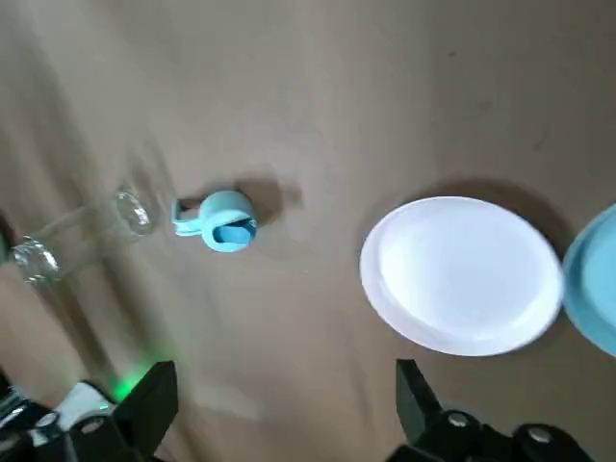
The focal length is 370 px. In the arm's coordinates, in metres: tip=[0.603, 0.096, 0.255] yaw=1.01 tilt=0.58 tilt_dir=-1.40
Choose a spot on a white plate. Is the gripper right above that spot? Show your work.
White plate: at (458, 273)
Where the gripper would land: (415, 178)
Offset right in the picture: about 0.055 m
Offset up in the picture: about -0.093 m
Picture right, in the arm's axes = (cos(yaw), sin(yaw)) = (cos(1.01), sin(1.01)) = (0.532, 0.847)
Picture up, in the arm's axes = (-sin(yaw), cos(yaw)) = (-0.847, 0.532)
Move = offset right * picture right + offset up * picture up = 0.055 * (0.532, 0.847) + (-0.093) * (-0.847, 0.532) = (0.108, -0.003) m
New position = tip + move = (0.603, 0.096) + (0.108, -0.003) = (0.711, 0.093) m
Length of the move = sqrt(0.108^2 + (-0.003)^2) = 0.108 m
Lined up (within 0.02 m)? 0.108 >= 0.02, so no
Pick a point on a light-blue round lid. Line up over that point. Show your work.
Light-blue round lid: at (589, 264)
Where the gripper would land: (415, 178)
Offset right in the picture: about 0.155 m
Offset up in the picture: about -0.053 m
Picture right, in the arm's axes = (cos(yaw), sin(yaw)) = (cos(1.01), sin(1.01)) = (0.532, 0.847)
Picture up, in the arm's axes = (-sin(yaw), cos(yaw)) = (-0.847, 0.532)
Move = offset right * picture right + offset up * picture up = 0.155 * (0.532, 0.847) + (-0.053) * (-0.847, 0.532) = (0.127, 0.103) m
New position = tip + move = (0.603, 0.096) + (0.127, 0.103) = (0.730, 0.199) m
Length of the move = sqrt(0.127^2 + 0.103^2) = 0.164 m
Lined up before the move (within 0.02 m)? 0.164 >= 0.02, so no
